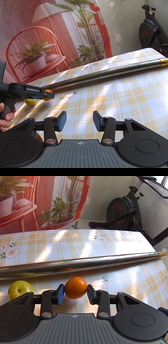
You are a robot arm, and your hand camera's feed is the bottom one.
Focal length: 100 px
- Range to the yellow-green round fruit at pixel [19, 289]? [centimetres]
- 11.4 centimetres.
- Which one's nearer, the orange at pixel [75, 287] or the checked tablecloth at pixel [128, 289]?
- The orange.
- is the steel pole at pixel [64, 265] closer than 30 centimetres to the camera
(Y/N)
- Y.
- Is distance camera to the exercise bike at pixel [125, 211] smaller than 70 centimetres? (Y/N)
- N.
